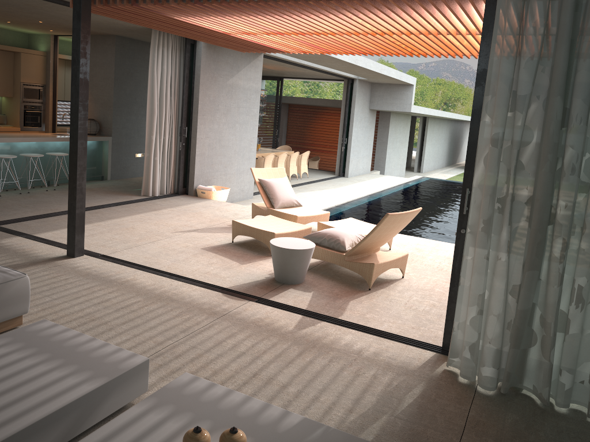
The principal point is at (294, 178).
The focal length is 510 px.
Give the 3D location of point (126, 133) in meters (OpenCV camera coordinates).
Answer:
(-3.58, -0.95, 10.82)

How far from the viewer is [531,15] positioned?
123 inches

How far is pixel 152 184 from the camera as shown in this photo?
30.1 feet

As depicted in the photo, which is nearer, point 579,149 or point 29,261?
point 579,149

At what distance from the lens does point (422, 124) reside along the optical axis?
26966 mm

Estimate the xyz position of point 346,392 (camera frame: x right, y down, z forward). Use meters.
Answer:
(0.32, 1.35, 3.20)

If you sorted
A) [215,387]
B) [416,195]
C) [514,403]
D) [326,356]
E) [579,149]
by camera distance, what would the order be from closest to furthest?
[215,387], [579,149], [514,403], [326,356], [416,195]

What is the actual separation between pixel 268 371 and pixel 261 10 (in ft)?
12.3

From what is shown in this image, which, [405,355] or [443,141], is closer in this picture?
[405,355]

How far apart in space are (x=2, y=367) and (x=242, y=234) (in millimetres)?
3851

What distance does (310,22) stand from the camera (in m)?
6.09

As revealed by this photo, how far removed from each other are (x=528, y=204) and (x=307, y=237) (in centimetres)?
282

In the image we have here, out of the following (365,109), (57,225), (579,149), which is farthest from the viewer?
(365,109)

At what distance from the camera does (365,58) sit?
12.7 meters

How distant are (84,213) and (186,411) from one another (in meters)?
3.51

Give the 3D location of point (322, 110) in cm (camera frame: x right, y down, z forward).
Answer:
(121, -296, 2210)

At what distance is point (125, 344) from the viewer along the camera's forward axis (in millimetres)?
3589

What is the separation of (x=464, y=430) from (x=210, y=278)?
2.92 m

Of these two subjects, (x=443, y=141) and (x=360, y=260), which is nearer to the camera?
(x=360, y=260)

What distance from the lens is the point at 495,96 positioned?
3271mm

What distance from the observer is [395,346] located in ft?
12.8

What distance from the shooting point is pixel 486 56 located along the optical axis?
3604mm

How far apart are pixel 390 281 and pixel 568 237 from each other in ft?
8.59
